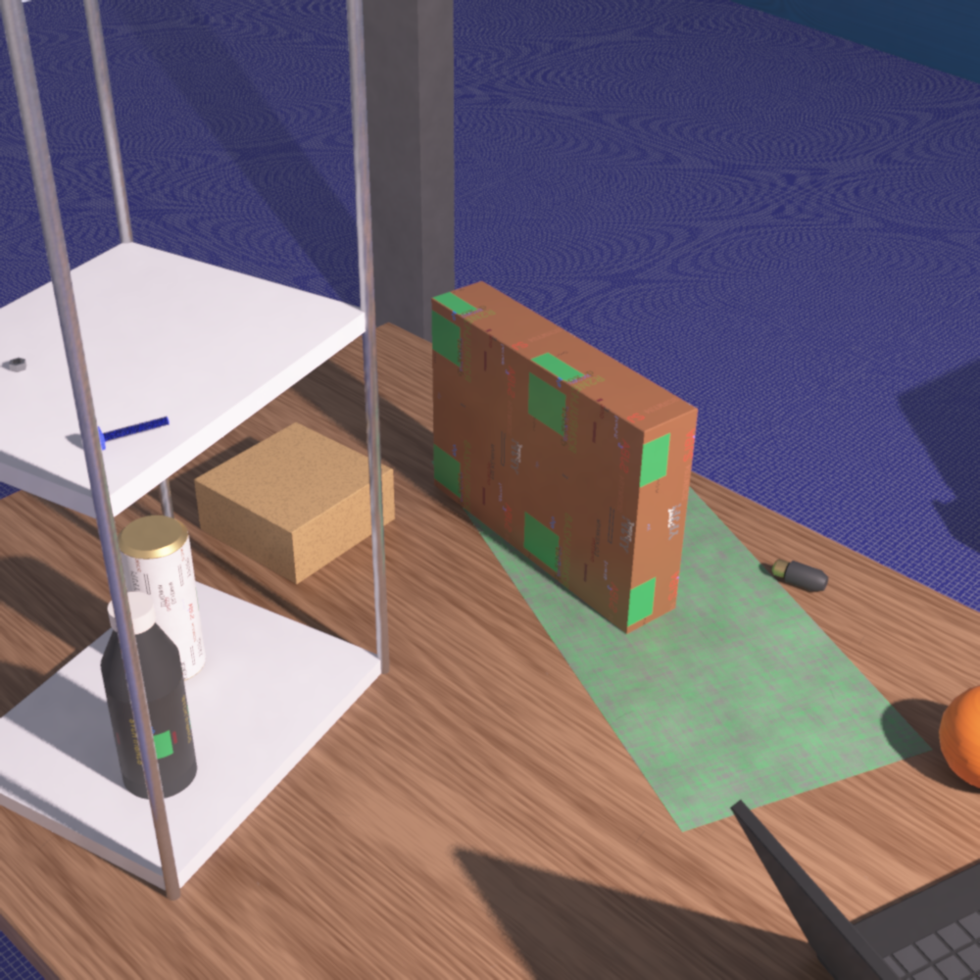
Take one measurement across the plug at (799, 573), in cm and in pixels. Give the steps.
Real span ≈ 4.9 cm
Edges: (773, 565), (826, 583)
Span in the image = √((826 − 773)² + (583 − 565)²) = 56 px
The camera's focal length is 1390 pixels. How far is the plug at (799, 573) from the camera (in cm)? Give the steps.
Distance = focal length × real span ÷ span in the image = 1390 × 4.9 ÷ 56 = 121.6 cm
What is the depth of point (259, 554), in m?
1.26
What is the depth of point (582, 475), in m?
1.16
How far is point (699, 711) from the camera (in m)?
1.11
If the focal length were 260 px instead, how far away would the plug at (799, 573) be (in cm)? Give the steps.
Distance = focal length × real span ÷ span in the image = 260 × 4.9 ÷ 56 = 22.8 cm
